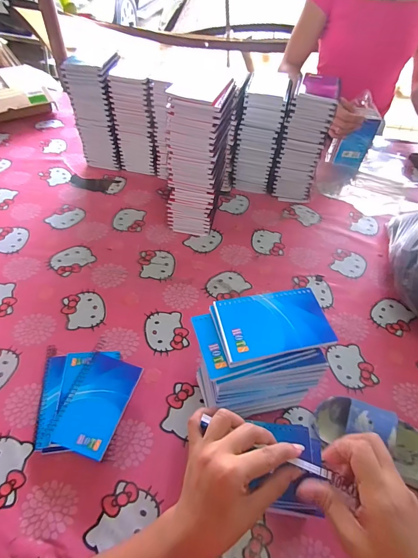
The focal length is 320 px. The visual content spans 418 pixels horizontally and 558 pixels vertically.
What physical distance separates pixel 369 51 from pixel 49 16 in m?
1.153

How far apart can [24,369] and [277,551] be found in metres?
0.433

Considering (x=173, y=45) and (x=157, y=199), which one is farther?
(x=173, y=45)

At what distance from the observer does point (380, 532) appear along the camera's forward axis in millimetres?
246

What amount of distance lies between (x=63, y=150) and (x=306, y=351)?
0.881 metres

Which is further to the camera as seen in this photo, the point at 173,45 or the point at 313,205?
the point at 173,45

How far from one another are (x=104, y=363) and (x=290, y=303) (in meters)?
0.293

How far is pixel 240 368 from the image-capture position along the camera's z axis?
0.359m

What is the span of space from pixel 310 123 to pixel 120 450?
2.315ft

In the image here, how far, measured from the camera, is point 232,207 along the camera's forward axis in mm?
786

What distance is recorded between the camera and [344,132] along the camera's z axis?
881mm

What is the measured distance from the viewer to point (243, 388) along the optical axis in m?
0.384

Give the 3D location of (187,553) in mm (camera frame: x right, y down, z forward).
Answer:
(-18, 223, 262)

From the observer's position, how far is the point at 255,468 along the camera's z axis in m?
0.276

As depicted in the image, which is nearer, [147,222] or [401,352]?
[401,352]

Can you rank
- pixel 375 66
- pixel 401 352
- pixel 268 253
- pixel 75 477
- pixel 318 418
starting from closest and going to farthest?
pixel 75 477 < pixel 318 418 < pixel 401 352 < pixel 268 253 < pixel 375 66

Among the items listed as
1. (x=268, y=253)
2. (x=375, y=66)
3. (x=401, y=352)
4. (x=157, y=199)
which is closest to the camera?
(x=401, y=352)

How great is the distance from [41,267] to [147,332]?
269 millimetres

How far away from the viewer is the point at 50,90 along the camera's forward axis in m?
1.008

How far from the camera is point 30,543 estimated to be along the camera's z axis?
0.373 m

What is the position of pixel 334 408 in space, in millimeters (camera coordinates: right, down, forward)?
(192, 198, 491)

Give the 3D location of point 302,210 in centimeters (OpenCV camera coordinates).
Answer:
(23.4, -17.2, 80.5)

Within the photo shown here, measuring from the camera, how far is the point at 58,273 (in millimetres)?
634
